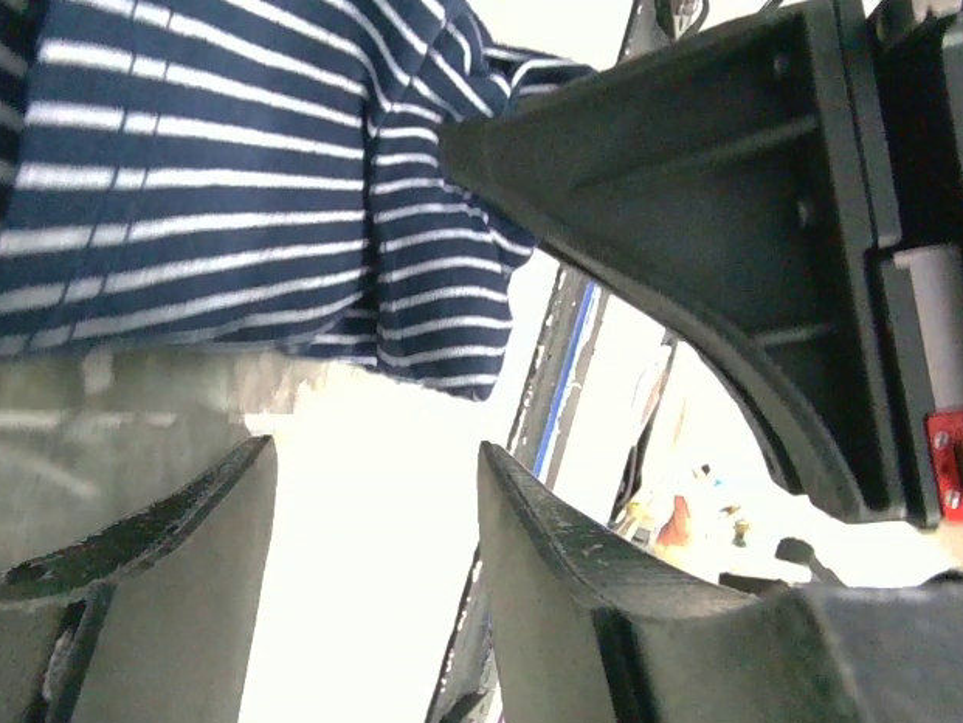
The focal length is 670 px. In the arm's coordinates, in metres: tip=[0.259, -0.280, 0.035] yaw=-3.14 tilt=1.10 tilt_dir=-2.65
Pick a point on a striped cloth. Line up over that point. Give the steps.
Striped cloth: at (70, 174)
Spot straight below the gripper: (281, 422)
Offset right in the image ≈ -0.055 m
Offset up in the image ≈ 0.067 m
Image right, in the arm's axes = (cos(yaw), sin(yaw)) = (cos(-3.14), sin(-3.14)) = (-1.000, -0.002)
Image up, in the arm's axes = (-sin(yaw), cos(yaw)) = (0.002, -1.000)
Move = offset right × image right + offset up × image up = -0.055 × (-1.000, -0.002) + 0.067 × (0.002, -1.000) = (0.055, -0.067) m
New position = tip + move = (0.259, -0.280) + (0.055, -0.067) = (0.314, -0.347) m
Length of the move = √(0.055² + (-0.067)²) = 0.087 m
Already lined up (within 0.02 m)? 0.087 ≥ 0.02, so no
